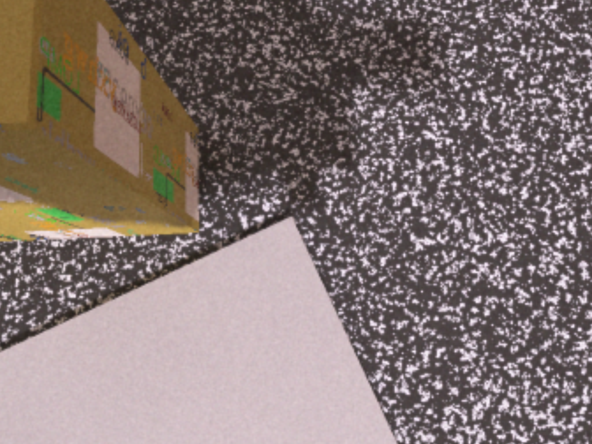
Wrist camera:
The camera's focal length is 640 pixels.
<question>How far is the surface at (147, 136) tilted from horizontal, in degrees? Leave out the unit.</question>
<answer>90</answer>
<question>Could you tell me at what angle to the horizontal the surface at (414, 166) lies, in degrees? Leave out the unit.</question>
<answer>0</answer>
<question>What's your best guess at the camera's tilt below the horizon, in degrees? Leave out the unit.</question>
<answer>81</answer>
